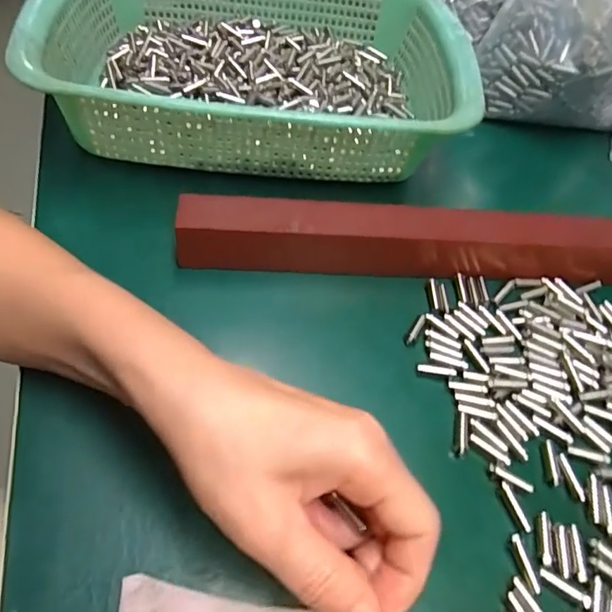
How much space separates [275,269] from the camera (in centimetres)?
30.9

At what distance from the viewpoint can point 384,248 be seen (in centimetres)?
29.5

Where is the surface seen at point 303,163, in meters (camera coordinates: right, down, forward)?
(-0.002, -0.098, 0.328)

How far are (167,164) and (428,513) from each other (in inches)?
10.21

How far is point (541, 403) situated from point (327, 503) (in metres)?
0.134

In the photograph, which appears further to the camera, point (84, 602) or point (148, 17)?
point (148, 17)

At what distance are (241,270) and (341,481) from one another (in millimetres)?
156

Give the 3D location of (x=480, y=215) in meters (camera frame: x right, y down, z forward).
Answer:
(0.106, -0.057, 0.301)

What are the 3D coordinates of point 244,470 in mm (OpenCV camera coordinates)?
(-21, 53, 179)

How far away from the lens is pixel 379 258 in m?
0.305

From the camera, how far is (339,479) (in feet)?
0.607

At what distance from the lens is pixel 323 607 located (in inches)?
7.04

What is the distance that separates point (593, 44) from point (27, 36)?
39.4 cm

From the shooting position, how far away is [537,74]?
14.84 inches

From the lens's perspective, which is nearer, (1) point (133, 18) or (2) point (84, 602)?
(2) point (84, 602)

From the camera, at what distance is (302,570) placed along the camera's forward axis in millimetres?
178

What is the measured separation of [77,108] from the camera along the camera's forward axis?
0.284 metres

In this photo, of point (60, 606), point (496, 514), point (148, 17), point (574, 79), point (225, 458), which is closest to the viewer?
point (225, 458)

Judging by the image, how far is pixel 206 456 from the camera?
17.8 centimetres

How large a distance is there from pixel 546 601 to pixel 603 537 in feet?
0.140

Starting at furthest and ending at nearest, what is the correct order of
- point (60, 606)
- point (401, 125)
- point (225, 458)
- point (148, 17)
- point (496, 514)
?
1. point (148, 17)
2. point (401, 125)
3. point (496, 514)
4. point (60, 606)
5. point (225, 458)
